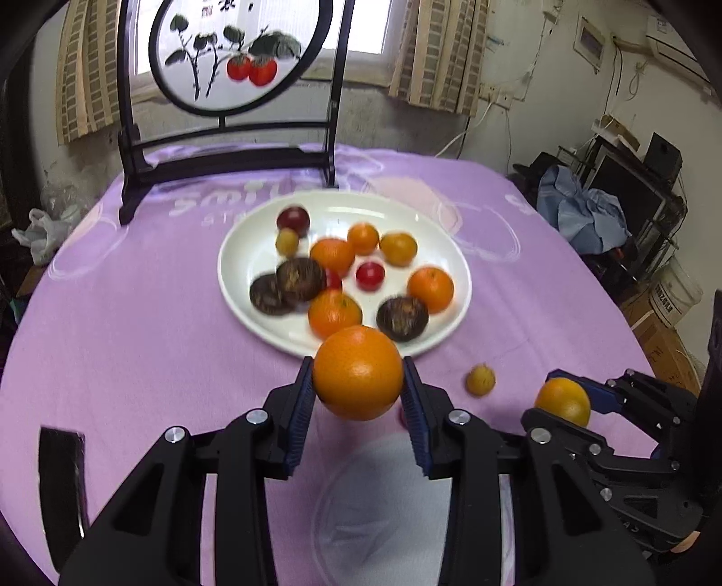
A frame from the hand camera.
For a two-finger grasp, how wide is the red tomato @ (369, 275) in m?
Answer: 0.027 m
What's the actual width across the dark brown fruit @ (402, 318) in m?
Answer: 0.044 m
Tell me the distance from the viewpoint to the white plate @ (247, 255). (Unit: m)
Answer: 0.278 m
Check which of the small yellow fruit @ (482, 379) and the red tomato @ (369, 275) is farther from the camera.
Answer: the red tomato
I need the actual distance from the dark brown fruit @ (402, 318) to the small yellow fruit @ (482, 379), not the on-screen one. (Unit: m)
Answer: 0.087 m
Guess how far the dark brown fruit @ (402, 318) is from the lens. (Unit: m)
Answer: 0.222 m
